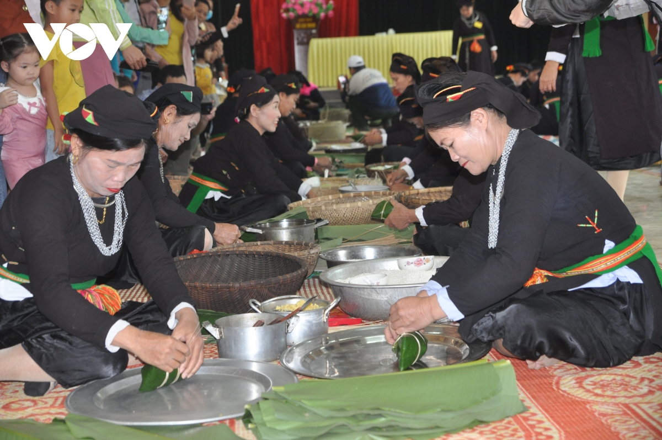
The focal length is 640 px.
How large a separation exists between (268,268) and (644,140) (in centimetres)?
189

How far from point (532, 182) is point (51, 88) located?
2767 millimetres

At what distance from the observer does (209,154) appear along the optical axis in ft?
12.4

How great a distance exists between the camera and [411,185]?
4.24 m

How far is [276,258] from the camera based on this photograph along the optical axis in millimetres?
2381

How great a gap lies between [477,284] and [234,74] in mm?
4057

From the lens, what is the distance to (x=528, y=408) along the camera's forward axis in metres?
1.46

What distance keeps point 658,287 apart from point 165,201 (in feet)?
6.35

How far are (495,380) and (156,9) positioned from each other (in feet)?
15.0

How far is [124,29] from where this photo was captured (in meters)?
4.08

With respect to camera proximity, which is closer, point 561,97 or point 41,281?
point 41,281

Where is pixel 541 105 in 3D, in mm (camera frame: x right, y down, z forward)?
(2270, -1237, 6918)

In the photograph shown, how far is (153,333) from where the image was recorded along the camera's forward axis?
1.54 meters

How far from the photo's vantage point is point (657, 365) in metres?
1.70

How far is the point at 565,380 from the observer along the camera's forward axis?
1623 mm

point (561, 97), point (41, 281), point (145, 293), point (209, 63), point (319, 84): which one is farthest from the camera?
point (319, 84)

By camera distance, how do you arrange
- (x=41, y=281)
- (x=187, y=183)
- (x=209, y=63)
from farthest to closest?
(x=209, y=63)
(x=187, y=183)
(x=41, y=281)

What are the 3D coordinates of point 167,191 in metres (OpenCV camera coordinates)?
(-0.76, -0.13, 2.99)

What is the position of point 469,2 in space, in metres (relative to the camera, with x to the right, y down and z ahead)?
(1.83, -2.86, 8.45)

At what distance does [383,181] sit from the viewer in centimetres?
449

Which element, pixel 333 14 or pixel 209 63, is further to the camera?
pixel 333 14

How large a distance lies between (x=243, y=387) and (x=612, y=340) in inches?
37.7

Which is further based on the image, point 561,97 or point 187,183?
point 187,183
